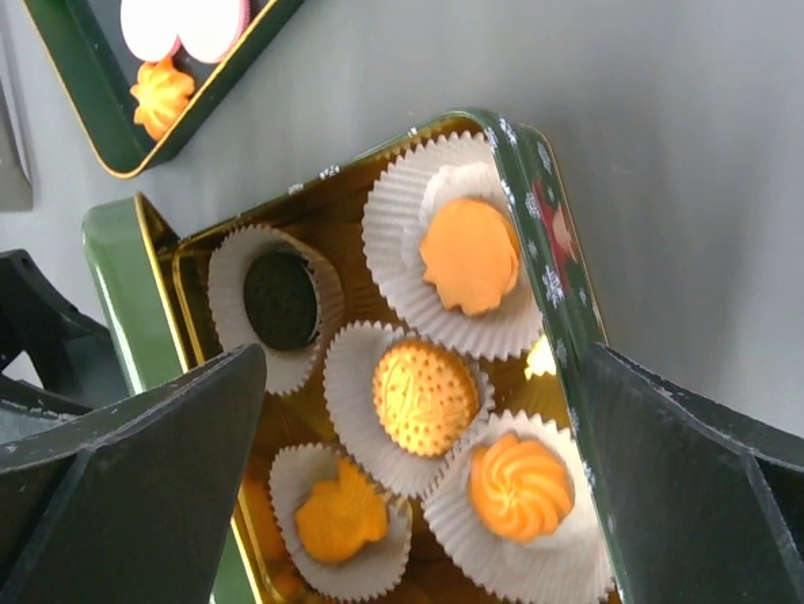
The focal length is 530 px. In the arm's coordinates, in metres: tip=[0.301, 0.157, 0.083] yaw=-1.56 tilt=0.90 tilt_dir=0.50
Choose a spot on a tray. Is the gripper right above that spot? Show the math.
Tray: at (73, 12)
Going straight down, the gripper lands at: (483, 329)
Gap right in the image ≈ -0.280 m
Gap up in the image ≈ 0.162 m
Image right, in the arm's axes = (cos(yaw), sin(yaw)) = (cos(-1.56), sin(-1.56)) = (0.011, -1.000)
Image up, in the arm's axes = (-sin(yaw), cos(yaw)) = (1.000, 0.011)
Move = gap right × image right + gap up × image up = -0.280 × (0.011, -1.000) + 0.162 × (1.000, 0.011) = (0.159, 0.282) m
Goal = tip + move = (0.301, 0.157) + (0.159, 0.282) = (0.460, 0.439) m
Distance to move = √(0.159² + 0.282²) = 0.324 m
Lined up (within 0.02 m)? 0.324 ≥ 0.02, so no
